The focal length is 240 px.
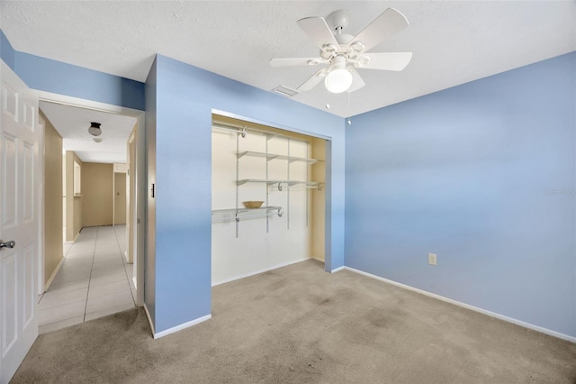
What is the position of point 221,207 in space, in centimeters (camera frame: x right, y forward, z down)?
(-90, 325, 21)

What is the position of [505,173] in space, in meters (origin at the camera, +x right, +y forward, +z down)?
(2.10, 2.31, -0.18)

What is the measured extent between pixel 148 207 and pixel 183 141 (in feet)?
2.50

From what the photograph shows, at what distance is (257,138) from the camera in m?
3.60

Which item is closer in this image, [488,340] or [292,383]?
[292,383]

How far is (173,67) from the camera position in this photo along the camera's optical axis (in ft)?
6.88

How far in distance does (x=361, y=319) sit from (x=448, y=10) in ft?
8.39

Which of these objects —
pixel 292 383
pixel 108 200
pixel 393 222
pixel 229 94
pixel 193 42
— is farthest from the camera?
pixel 108 200

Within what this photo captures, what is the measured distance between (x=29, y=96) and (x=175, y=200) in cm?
133

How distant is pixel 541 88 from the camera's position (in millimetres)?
2117

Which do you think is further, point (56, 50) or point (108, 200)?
point (108, 200)

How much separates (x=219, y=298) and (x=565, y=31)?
3.82 m

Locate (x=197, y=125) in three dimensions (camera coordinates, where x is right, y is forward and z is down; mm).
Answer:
(-851, 2246, -622)

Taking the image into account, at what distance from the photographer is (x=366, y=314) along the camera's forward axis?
2.44 meters

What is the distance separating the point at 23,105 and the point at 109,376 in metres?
2.05

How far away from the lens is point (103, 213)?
827 cm

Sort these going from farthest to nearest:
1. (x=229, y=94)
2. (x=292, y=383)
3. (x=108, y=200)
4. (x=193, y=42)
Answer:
(x=108, y=200)
(x=229, y=94)
(x=193, y=42)
(x=292, y=383)

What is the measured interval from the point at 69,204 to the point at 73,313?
419cm

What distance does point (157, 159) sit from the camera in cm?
203

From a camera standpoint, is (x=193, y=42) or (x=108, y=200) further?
(x=108, y=200)

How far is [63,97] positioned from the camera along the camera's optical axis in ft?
6.88

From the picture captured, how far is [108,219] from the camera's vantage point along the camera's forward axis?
329 inches

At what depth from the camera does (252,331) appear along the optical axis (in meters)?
2.14
